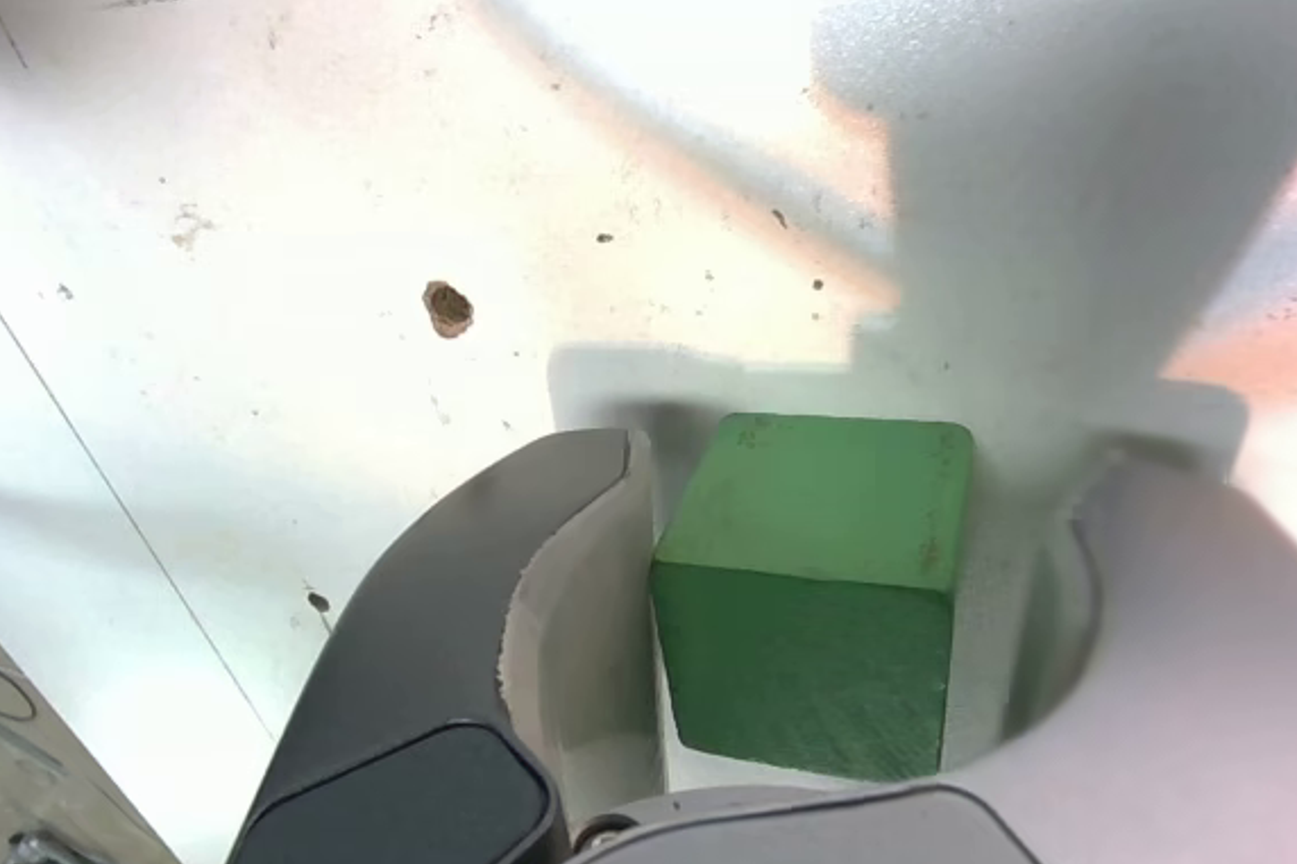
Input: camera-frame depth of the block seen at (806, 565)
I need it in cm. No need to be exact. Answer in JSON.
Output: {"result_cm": 12}
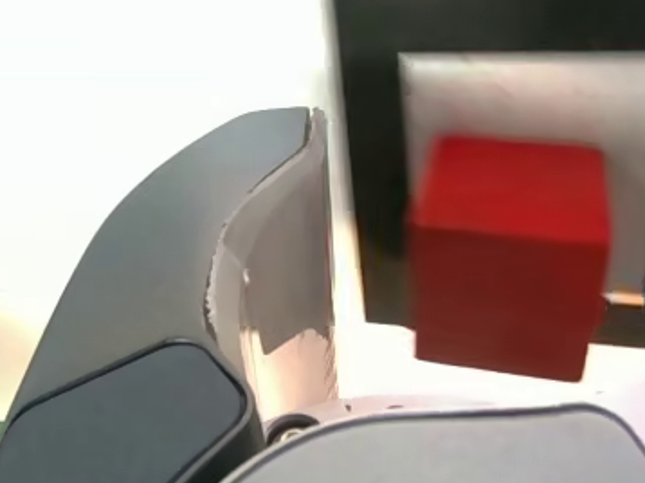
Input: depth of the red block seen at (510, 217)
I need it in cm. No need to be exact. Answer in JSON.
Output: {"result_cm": 15}
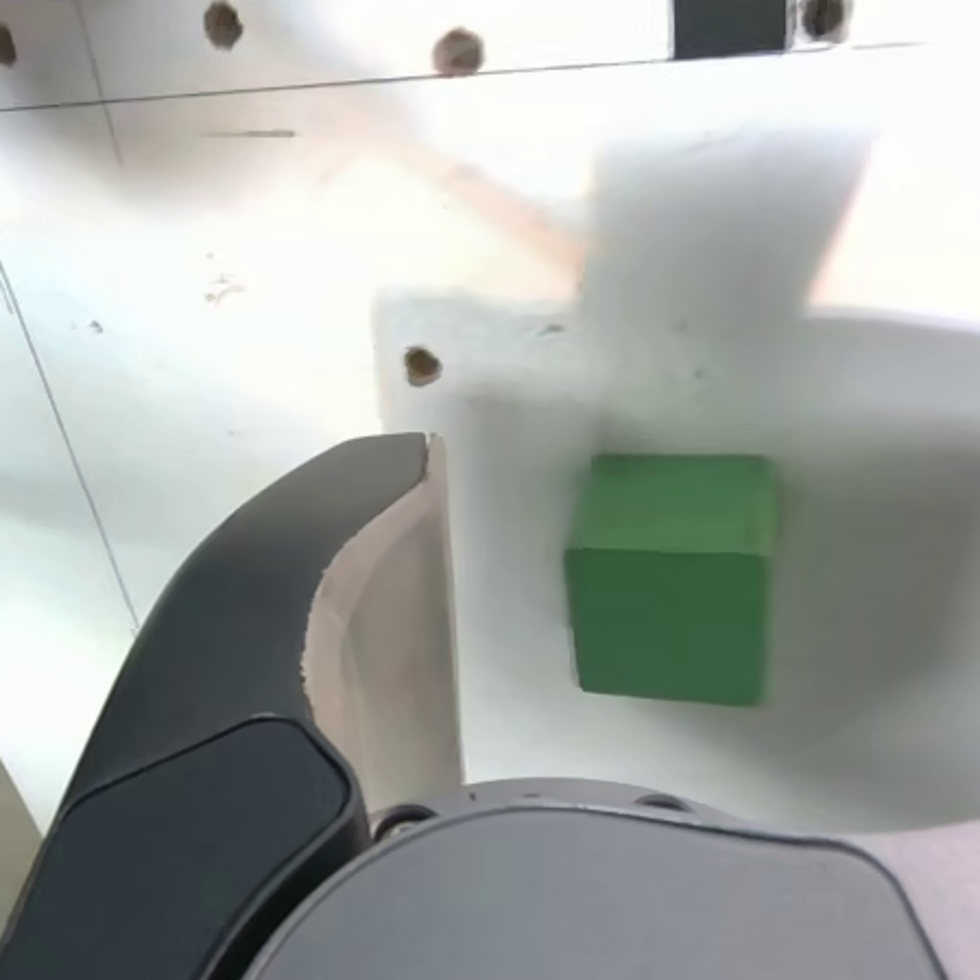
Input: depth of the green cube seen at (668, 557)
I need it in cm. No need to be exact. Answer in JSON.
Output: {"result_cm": 17}
